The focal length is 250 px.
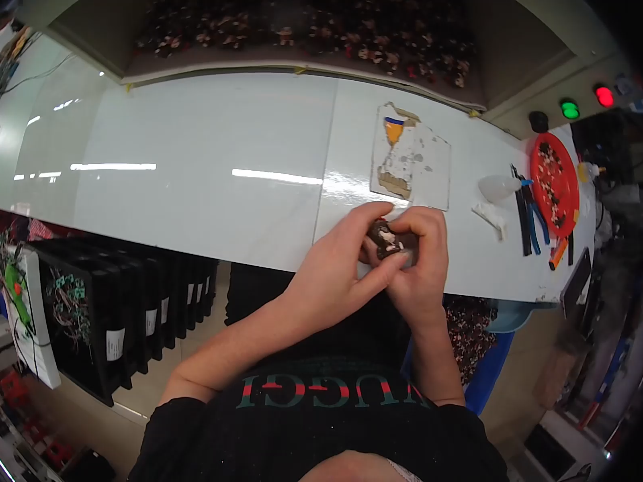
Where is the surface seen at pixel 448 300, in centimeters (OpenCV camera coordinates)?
(38.1, 17.3, 65.4)

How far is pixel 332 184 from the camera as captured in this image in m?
0.274

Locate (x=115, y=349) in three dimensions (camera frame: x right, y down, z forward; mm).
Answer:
(-409, 220, 329)

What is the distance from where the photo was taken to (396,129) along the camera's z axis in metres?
0.265

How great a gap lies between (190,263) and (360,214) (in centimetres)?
67.1

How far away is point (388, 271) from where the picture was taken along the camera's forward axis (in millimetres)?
217

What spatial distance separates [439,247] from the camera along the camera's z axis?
0.209m

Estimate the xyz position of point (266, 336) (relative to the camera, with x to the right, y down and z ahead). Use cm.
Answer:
(-5.3, 9.4, 22.6)

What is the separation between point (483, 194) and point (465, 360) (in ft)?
2.248

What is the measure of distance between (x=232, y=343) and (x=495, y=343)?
2.947 ft

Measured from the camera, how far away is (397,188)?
0.271 m

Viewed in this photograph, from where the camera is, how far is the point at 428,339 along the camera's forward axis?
24.9cm

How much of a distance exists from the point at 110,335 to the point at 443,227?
0.568 m

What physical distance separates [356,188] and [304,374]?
21.5 centimetres

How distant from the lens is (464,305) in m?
0.652

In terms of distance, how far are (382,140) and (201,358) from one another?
0.338 m

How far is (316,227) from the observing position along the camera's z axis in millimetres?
276

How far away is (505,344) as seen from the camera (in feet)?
2.054
